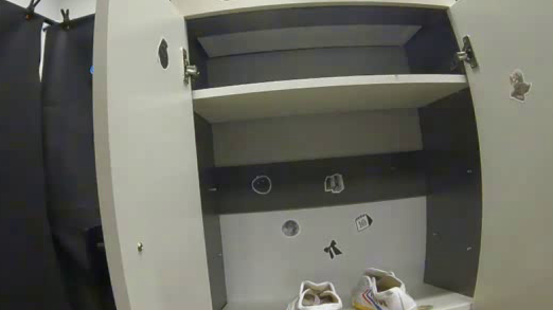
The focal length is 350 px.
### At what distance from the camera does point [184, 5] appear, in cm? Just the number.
50.4

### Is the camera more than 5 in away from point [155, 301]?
yes

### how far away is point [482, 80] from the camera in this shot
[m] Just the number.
0.464

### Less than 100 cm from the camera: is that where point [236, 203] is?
yes

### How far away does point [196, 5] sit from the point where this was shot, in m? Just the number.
0.504

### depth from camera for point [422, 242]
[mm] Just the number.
749

